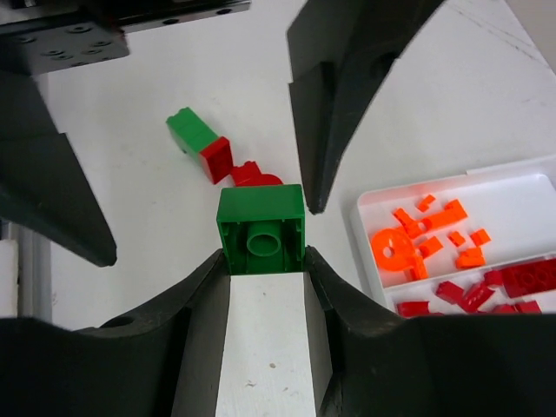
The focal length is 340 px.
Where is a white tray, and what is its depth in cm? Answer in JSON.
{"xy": [508, 199], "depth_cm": 40.7}
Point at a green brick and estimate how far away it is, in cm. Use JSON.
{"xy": [259, 219], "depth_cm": 13.1}
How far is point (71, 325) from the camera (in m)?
0.345
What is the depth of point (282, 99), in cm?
45.5
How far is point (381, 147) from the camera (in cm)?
43.4
